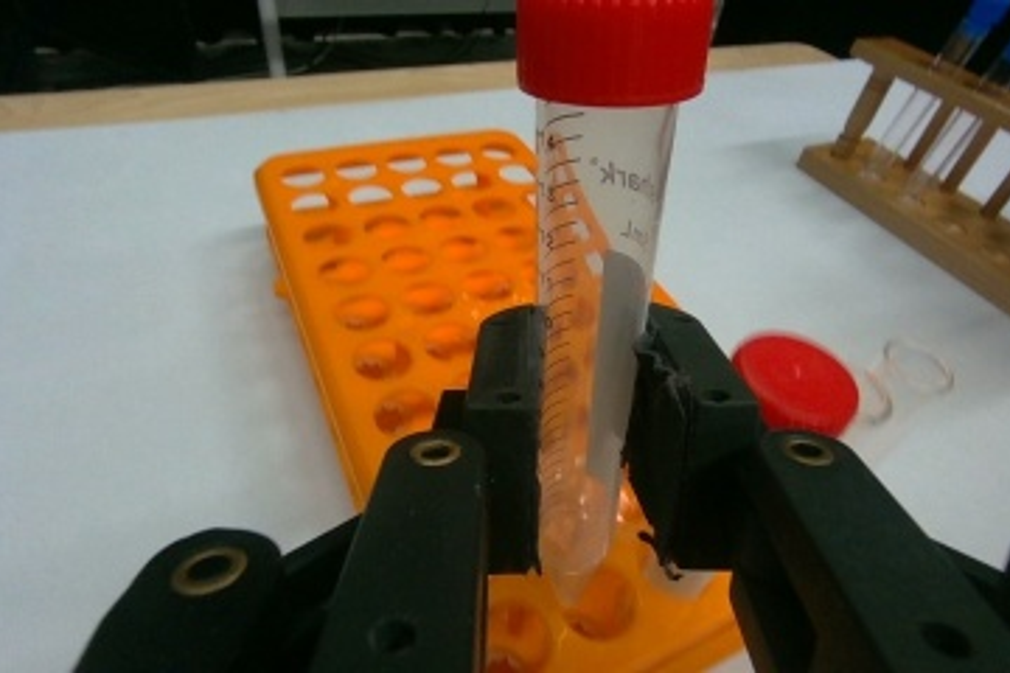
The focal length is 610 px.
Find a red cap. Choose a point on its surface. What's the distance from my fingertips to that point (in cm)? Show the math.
Where the fingertips would meet: at (579, 378), depth ≈ 11.4 cm
Red cap: at (613, 51), depth ≈ 6.2 cm
Ahead = object depth - fingertip depth = 6.2 - 11.4 = -5.2 cm
Right of the fingertips ≈ -0.1 cm
Down from the fingertips ≈ -3.7 cm
Total distance = √(ahead² + right² + down²) = √((-5.2)² + (-0.1)² + (-3.7)²) = 6.4 cm
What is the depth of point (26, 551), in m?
0.18
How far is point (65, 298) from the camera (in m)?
0.25
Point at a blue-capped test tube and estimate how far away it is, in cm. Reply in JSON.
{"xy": [966, 35], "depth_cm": 32.4}
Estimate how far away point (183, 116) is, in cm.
40.4
